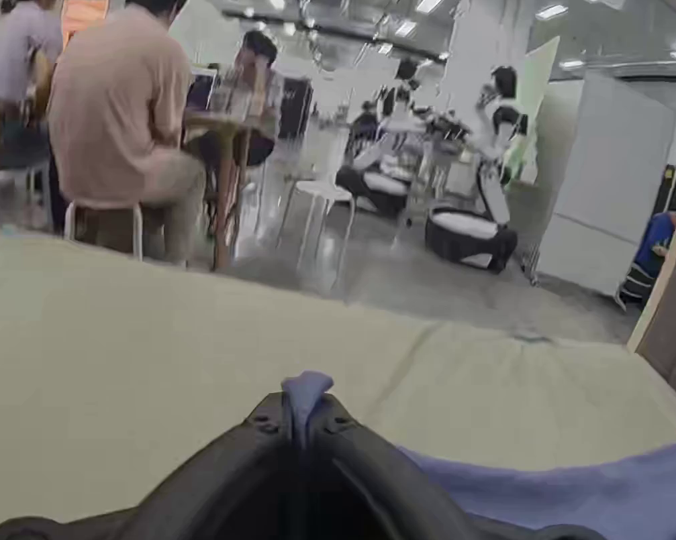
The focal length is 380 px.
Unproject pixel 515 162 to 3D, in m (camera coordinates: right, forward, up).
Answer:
(1.604, 3.103, 0.927)

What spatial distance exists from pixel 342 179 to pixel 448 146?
42.87 inches

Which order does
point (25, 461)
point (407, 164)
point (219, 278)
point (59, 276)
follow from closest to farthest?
point (25, 461) < point (59, 276) < point (219, 278) < point (407, 164)

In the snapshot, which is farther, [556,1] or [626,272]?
[556,1]

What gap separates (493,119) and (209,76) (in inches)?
78.31

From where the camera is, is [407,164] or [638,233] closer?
[638,233]

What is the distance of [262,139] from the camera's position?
90.26 inches

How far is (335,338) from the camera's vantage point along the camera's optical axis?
27.23 inches

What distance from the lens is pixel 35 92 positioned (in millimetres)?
984

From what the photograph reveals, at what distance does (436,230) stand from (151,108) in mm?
2260

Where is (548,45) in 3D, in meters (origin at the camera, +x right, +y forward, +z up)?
(2.021, 2.809, 2.014)

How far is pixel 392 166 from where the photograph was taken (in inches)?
146.55

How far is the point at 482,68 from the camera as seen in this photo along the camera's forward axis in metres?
4.88

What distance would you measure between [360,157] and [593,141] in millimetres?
2086

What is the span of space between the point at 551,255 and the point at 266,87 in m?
2.51

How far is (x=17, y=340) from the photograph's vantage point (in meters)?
0.43

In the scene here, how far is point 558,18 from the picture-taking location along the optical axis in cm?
508.3

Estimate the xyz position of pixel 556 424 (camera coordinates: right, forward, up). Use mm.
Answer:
(389, 581, -277)

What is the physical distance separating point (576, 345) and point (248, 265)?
160.4 centimetres

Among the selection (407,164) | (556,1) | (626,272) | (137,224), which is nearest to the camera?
(137,224)

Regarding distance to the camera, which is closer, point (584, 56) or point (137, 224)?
point (137, 224)

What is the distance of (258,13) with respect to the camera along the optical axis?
20.243 ft

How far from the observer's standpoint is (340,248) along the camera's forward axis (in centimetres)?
259.3
